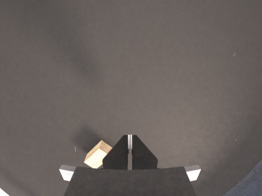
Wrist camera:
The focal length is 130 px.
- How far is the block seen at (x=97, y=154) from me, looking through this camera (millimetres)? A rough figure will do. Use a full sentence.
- The estimated depth of the block seen at (x=97, y=154) from the camera is 160 mm.
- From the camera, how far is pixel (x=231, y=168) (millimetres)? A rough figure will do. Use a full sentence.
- Pixel (x=231, y=168) sits 209 mm from the camera.
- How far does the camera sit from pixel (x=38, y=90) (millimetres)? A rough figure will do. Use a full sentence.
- Pixel (x=38, y=90) lies at roughly 151 mm from the camera.
